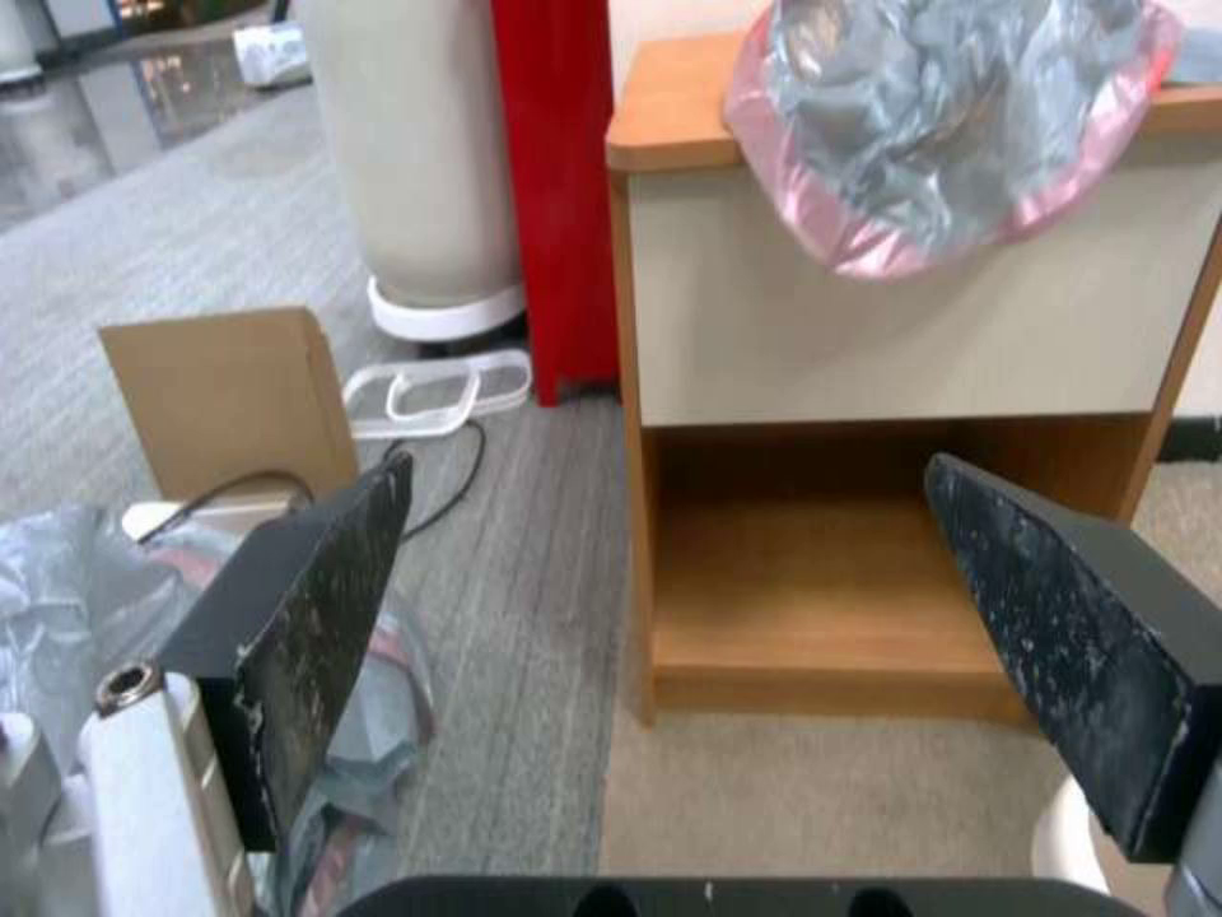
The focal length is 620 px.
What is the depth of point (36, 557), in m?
0.44
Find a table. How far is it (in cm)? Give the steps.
Location: (891, 331)
Endpoints: (626, 377), (1182, 384)
Size in pixels = √((1182 − 626)² + (384 − 377)²) = 556 px
Real size ≈ 38.3 cm
Distance = focal length × real size / size in pixels = 620 × 38.3 / 556 = 42.7 cm
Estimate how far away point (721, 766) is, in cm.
60.3
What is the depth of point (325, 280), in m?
1.55
